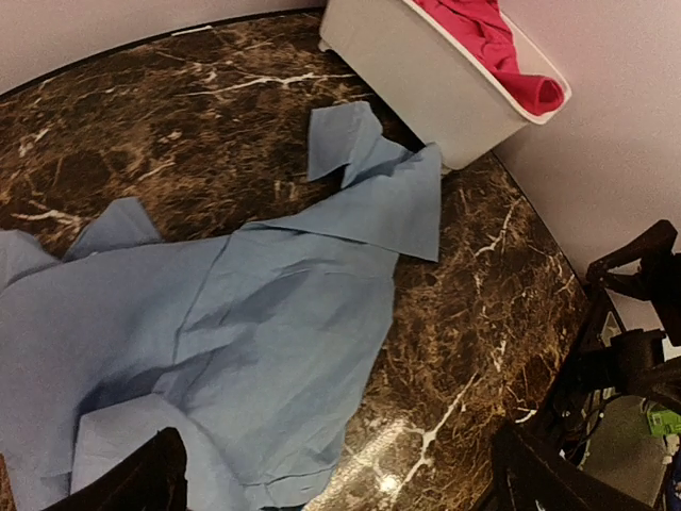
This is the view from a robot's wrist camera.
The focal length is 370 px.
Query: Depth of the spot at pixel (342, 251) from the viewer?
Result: 13.1in
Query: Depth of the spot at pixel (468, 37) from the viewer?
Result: 17.8in
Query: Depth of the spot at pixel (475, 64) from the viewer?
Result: 12.9in
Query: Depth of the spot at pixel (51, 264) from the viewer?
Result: 9.2in
